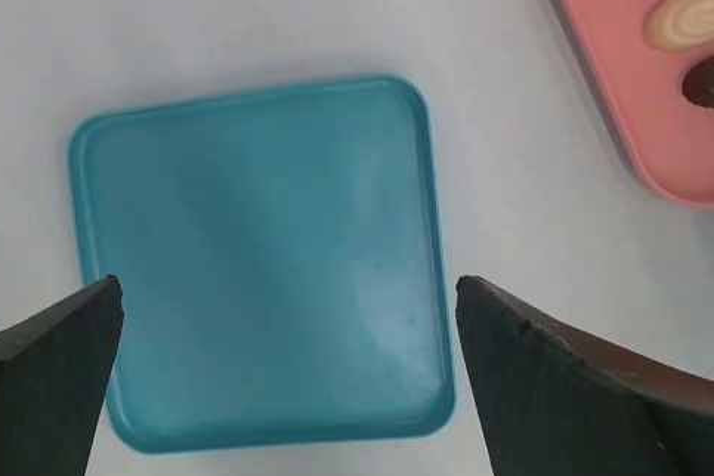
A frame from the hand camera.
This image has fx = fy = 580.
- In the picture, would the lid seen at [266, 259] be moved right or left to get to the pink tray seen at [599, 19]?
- Right.
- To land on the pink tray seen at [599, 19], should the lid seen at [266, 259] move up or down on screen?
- Up.
